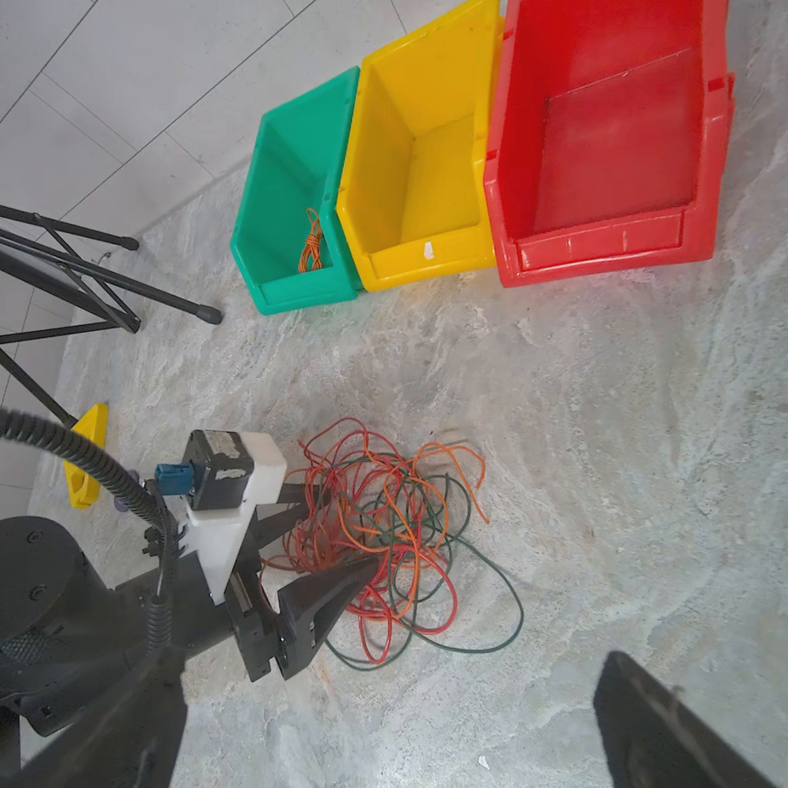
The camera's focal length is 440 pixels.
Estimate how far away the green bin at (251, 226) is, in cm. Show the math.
Physical span ~ 19.2 cm
Opposite edges: (294, 99), (298, 309)
Span in the image = sqrt((298 - 294)**2 + (309 - 99)**2) = 210 px
Distance = focal length * physical span / span in the image = 440 * 19.2 / 210 = 40.2 cm
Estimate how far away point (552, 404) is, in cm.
30.1
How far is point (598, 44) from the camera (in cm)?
31.9
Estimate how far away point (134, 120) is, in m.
0.589
